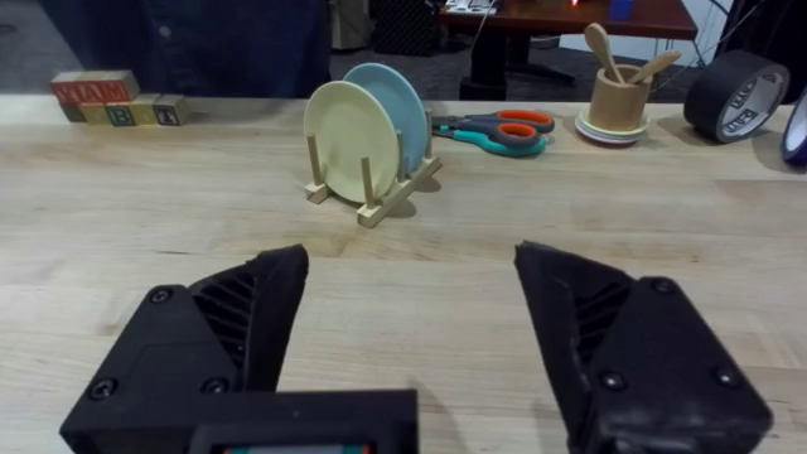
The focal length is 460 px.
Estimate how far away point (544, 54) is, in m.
3.02
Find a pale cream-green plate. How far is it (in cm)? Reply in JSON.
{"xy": [351, 136], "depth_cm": 42.2}
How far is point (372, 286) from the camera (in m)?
0.38
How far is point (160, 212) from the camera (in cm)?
46.0
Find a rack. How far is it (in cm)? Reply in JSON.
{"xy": [378, 209], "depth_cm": 43.4}
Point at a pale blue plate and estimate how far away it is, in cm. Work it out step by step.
Pixel: (402, 104)
Edge pixels: (364, 63), (424, 149)
Apparent size = sqrt((424 - 364)^2 + (149 - 63)^2) = 105 px
Physical size ≈ 9.8 cm
Distance from the camera = focal length * physical size / apparent size = 460 * 9.8 / 105 = 42.9 cm
